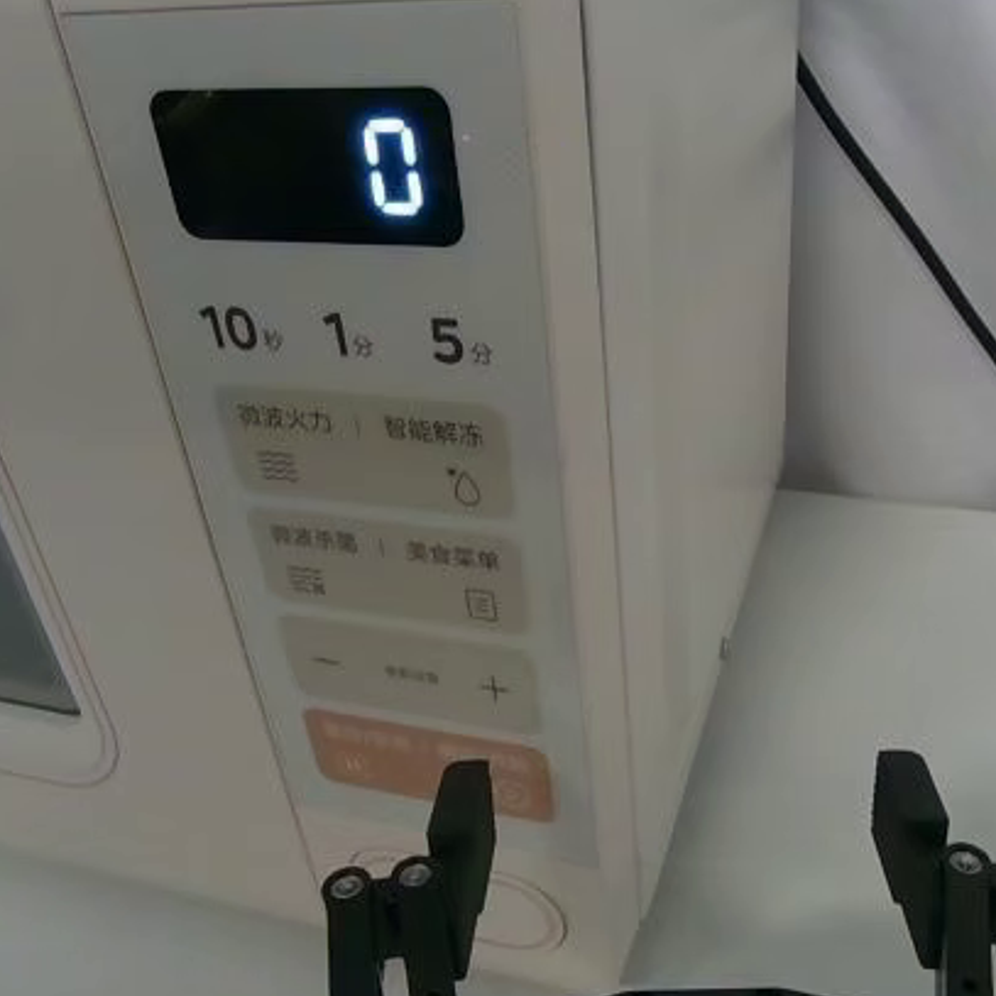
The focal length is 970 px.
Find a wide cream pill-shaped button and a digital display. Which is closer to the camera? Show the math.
Wide cream pill-shaped button: at (512, 914), depth ≈ 23.6 cm
Digital display: at (309, 170), depth ≈ 15.4 cm
Compare the depths: 15.4 < 23.6
Answer: digital display
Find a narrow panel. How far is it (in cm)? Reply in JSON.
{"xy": [360, 390], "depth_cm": 17.2}
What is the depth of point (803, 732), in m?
0.34
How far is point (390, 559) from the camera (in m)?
0.19
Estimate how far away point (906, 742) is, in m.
0.34
